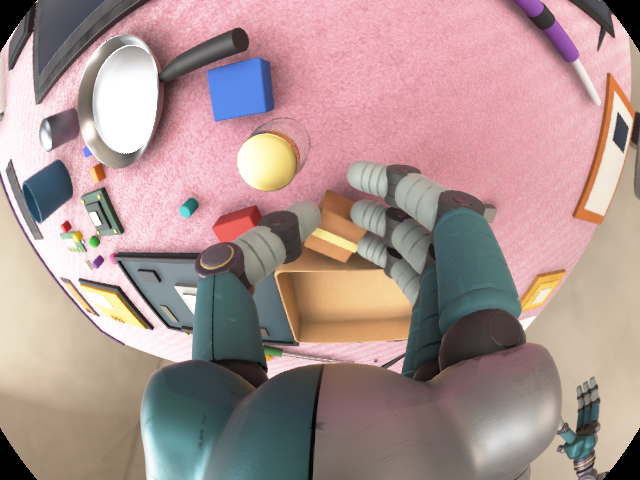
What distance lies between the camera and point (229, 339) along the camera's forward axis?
0.086 meters

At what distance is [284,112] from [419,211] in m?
0.155

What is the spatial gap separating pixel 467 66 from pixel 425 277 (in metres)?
0.214

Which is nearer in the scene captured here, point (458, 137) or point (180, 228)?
point (458, 137)

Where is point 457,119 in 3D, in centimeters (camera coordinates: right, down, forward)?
(14.2, -12.5, 17.7)

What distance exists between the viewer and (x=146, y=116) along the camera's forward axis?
0.174 meters

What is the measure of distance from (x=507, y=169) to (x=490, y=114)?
77 mm

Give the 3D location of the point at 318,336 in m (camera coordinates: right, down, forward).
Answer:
(-0.003, 0.163, 0.355)

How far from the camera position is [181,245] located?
0.295 m

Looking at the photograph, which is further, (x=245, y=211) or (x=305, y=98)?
(x=245, y=211)

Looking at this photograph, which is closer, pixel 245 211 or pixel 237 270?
pixel 237 270

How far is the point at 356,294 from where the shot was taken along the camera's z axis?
333 mm

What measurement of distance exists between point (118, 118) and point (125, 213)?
156mm

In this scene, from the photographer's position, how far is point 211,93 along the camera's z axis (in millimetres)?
148

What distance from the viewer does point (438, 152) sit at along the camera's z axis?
20.2 cm

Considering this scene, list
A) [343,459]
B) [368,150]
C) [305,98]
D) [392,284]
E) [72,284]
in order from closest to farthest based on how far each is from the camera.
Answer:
[343,459] < [305,98] < [368,150] < [392,284] < [72,284]

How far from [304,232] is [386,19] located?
0.213 metres

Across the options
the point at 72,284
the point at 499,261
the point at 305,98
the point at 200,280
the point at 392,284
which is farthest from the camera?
the point at 72,284

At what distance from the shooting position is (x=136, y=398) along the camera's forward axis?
1479 millimetres

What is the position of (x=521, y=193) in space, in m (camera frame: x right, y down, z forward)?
(0.280, -0.065, 0.216)

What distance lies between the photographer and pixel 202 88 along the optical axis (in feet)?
0.552

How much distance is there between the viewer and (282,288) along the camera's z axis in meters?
0.266

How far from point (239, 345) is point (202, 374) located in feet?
0.116
